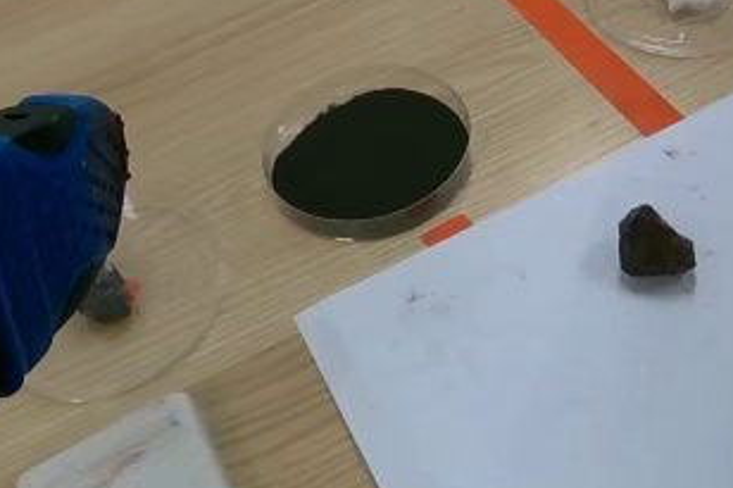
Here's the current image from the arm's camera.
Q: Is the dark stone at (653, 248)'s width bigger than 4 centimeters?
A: No.
